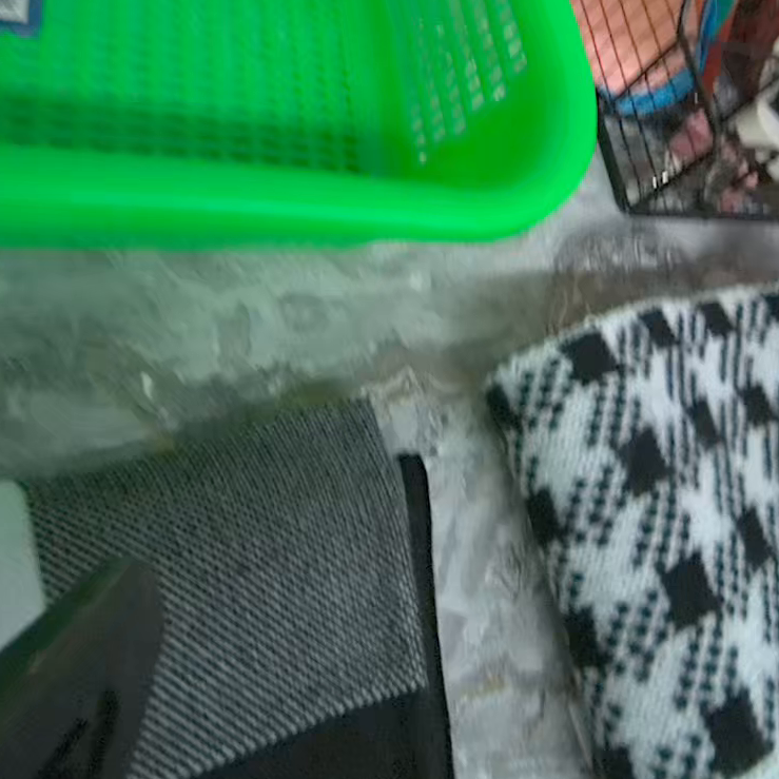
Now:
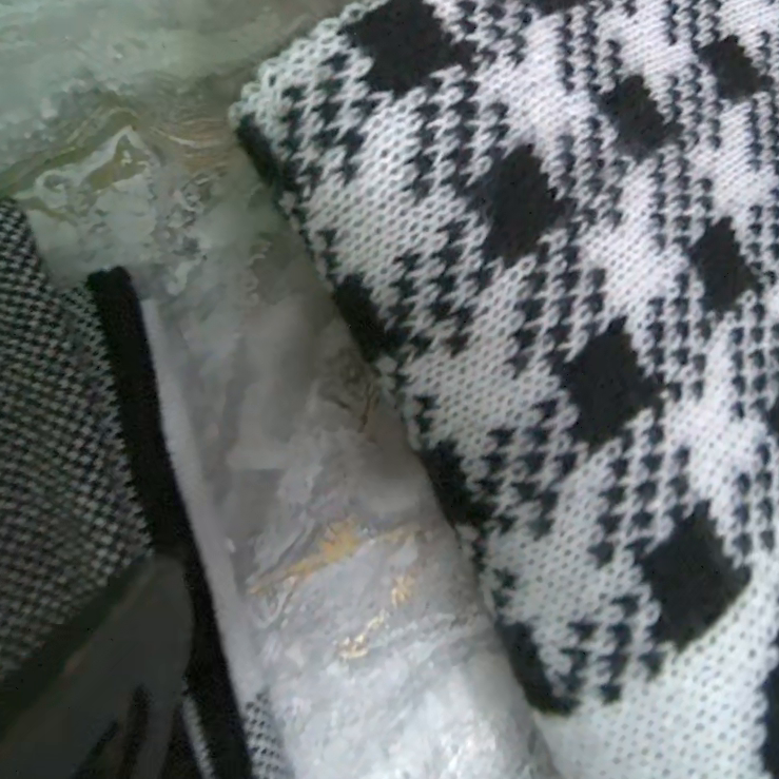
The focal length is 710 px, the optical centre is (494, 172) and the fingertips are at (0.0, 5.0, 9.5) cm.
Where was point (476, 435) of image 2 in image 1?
[607, 606]
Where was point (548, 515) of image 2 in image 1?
[647, 668]
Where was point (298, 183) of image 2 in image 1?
[522, 426]
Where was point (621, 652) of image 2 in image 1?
[688, 775]
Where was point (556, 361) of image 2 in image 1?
[659, 567]
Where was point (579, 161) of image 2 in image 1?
[676, 443]
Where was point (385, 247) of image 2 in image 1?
[566, 473]
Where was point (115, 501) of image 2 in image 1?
[409, 594]
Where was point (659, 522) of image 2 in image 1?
[717, 692]
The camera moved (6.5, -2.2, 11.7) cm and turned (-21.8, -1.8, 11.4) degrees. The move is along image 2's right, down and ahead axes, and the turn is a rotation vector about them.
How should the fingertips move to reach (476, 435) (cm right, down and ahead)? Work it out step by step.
Match in image 1: (607, 606)
Lens distortion: small
Without the rotation = (607, 606) rotated by (21.8, 1.8, -11.4) degrees = (662, 268)
Shift in x = 662 - 476 = 186 px
Pixels from centre = 662 - 494 = 168 px
Depth = (focal length * move right - pixels from centre * move ahead) / shift = (710 * 6.5 - 168 * 11.7) / 186 = (4615 - 1965.6) / 186 = 2649.4 / 186 = 14.2 cm
Right of the camera: about -0.3 cm
Down from the camera: about 4.9 cm
From the fingertips = (right, down, depth) - fingertips = (-0.3, 4.9, 14.2) - (0.0, 5.0, 9.5) = (-0.3, -0.1, 4.7) cm
Is that point where the fingertips would close? no
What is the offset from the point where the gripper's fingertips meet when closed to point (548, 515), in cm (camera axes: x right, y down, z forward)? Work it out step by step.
Match in image 1: (647, 668)
Lens distortion: small, but non-square pixels can throw off triangulation
Estimated depth: about 14.8 cm
Right of the camera: about 1.1 cm
Down from the camera: about 6.7 cm
From the fingertips = (right, down, depth) - fingertips = (1.1, 6.7, 14.8) - (0.0, 5.0, 9.5) = (1.1, 1.7, 5.3) cm
Is that point where the fingertips would close? no
